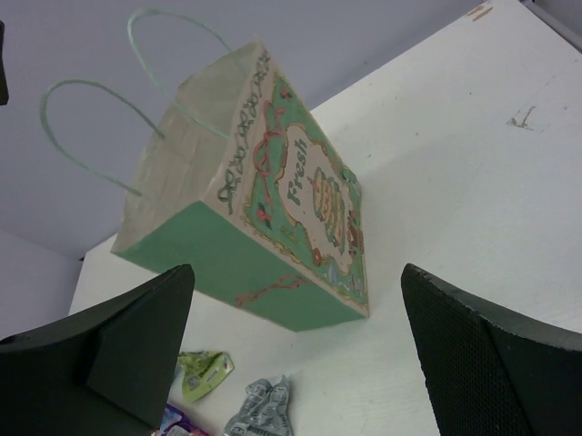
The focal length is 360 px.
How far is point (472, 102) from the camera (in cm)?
48.8
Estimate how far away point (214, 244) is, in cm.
28.9
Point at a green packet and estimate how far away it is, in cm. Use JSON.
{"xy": [206, 368], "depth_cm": 52.8}
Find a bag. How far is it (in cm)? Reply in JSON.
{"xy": [243, 194], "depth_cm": 27.8}
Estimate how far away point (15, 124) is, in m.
0.665
